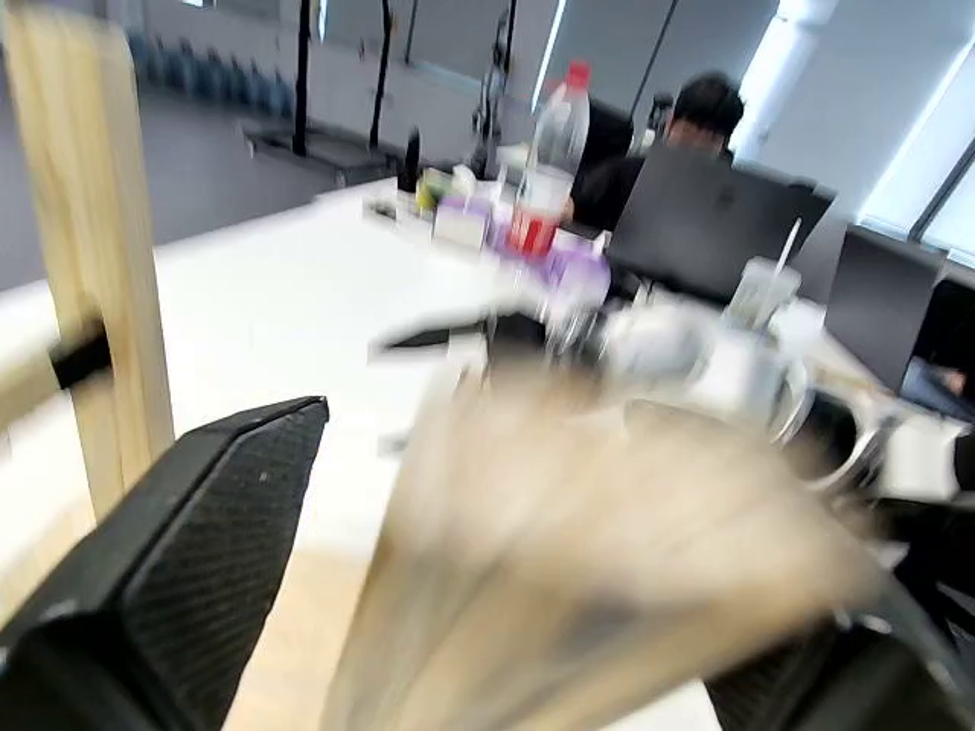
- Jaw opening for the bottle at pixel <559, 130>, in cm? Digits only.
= 8.2
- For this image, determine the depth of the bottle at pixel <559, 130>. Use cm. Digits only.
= 69.9
